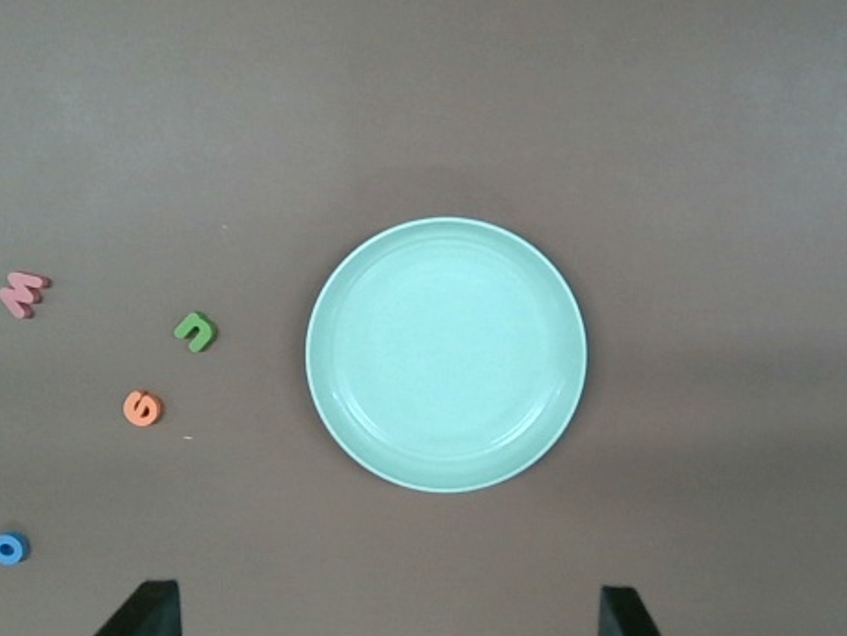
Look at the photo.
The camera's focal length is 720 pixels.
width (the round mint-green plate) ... 198 mm.
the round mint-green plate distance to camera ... 521 mm.
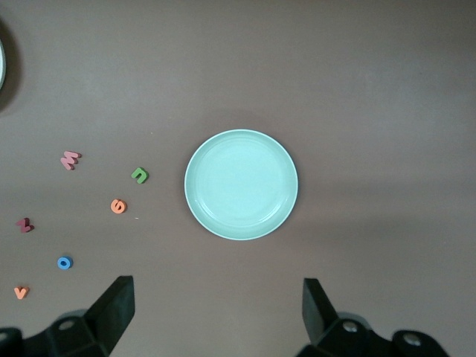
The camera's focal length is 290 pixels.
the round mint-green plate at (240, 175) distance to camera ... 521 mm.
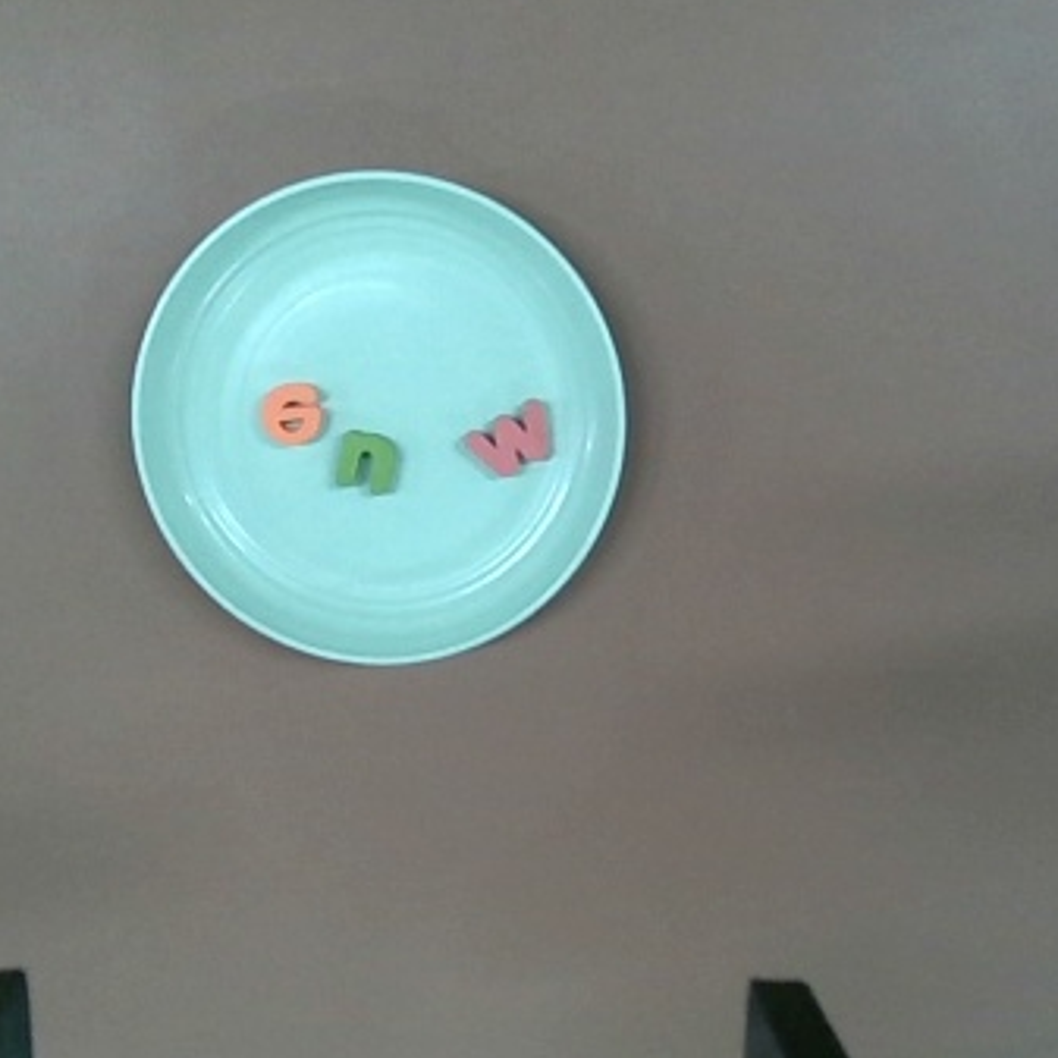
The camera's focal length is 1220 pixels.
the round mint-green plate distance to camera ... 496 mm.
